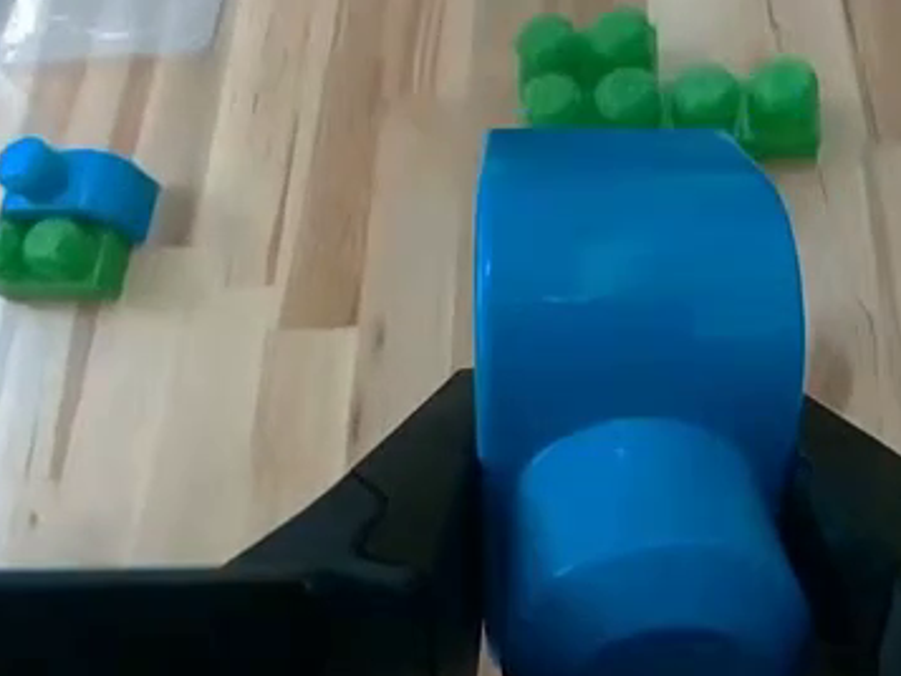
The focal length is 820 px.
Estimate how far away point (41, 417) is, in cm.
37.6
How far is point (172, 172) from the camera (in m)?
0.414
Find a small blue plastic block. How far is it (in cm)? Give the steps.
Location: (87, 185)
Opposite edges: (69, 215), (82, 148)
Apparent span = √((82 - 69)² + (215 - 148)²) = 68 px
Actual span ≈ 3.3 cm
Distance from the camera = focal length × actual span / apparent span = 820 × 3.3 / 68 = 39.8 cm
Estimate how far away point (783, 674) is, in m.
0.067
